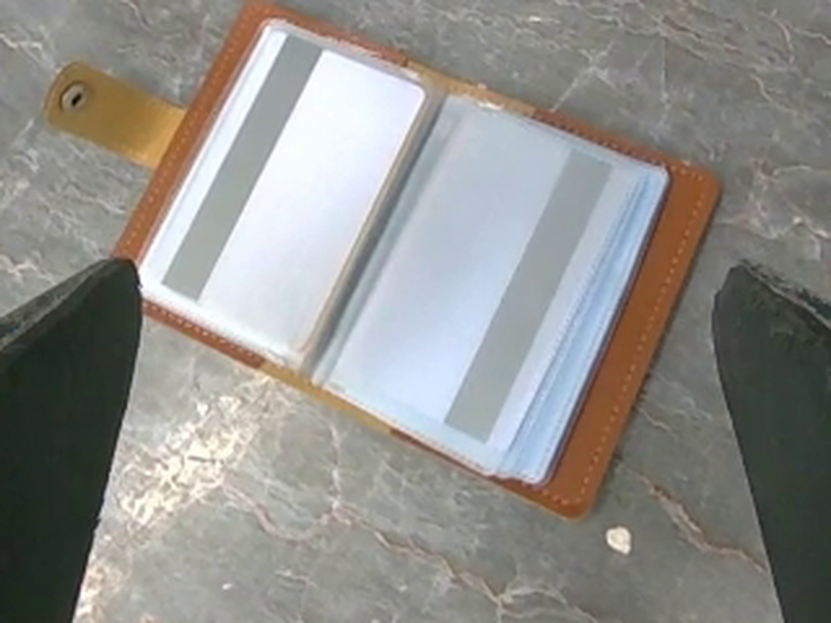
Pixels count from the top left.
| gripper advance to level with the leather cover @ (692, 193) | 10 centimetres |
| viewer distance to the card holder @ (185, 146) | 31 centimetres |
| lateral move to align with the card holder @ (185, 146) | Left by 7 centimetres |
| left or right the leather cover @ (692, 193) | Right |
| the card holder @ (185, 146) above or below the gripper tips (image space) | Above |
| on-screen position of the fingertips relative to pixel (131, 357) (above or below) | Above |
